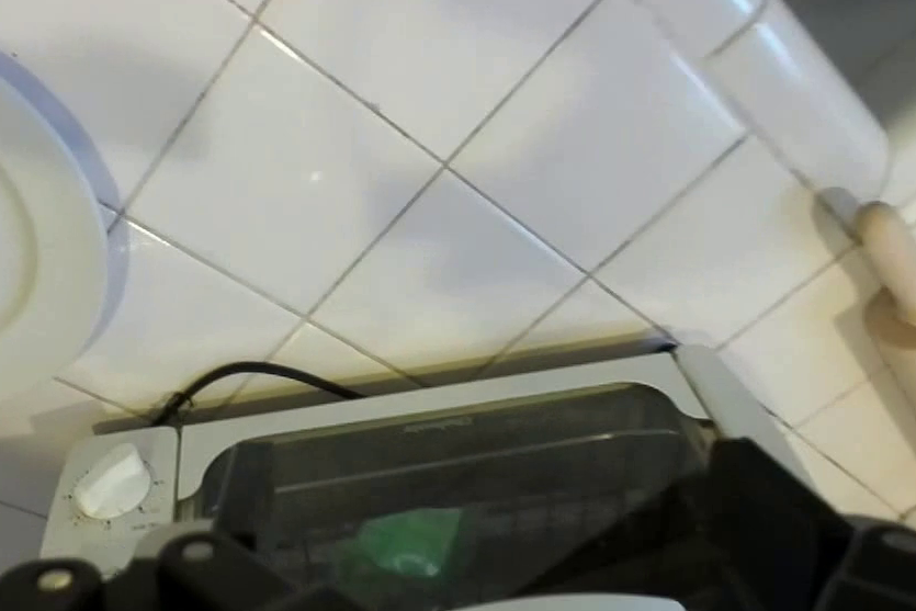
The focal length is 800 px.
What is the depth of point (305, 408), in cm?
45.0
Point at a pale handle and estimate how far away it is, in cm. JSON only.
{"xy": [884, 230], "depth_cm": 41.1}
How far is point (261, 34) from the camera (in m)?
0.338
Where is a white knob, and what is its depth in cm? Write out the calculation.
Position in the image: (109, 491)
Edge pixels: (82, 514), (143, 461)
Size in the image = √((143 - 82)² + (514 - 461)²) = 81 px
Real size ≈ 4.0 cm
Distance = focal length × real size / size in the image = 800 × 4.0 / 81 = 39.5 cm
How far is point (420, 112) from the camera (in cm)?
36.7
